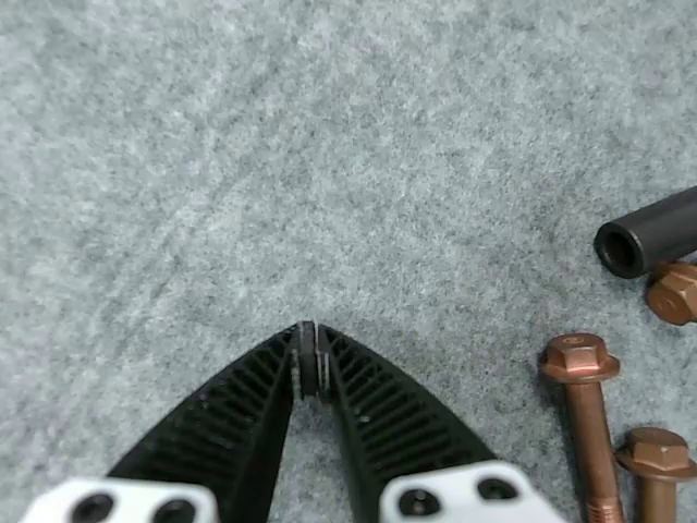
Pixel <332, 180> lies at roughly thirteen centimetres from the camera.
In this image, the depth of pixel <389, 99> is roughly fourteen centimetres.
Of the two, pixel <693, 260> and pixel <48, 259>, the farther is pixel <693, 260>.
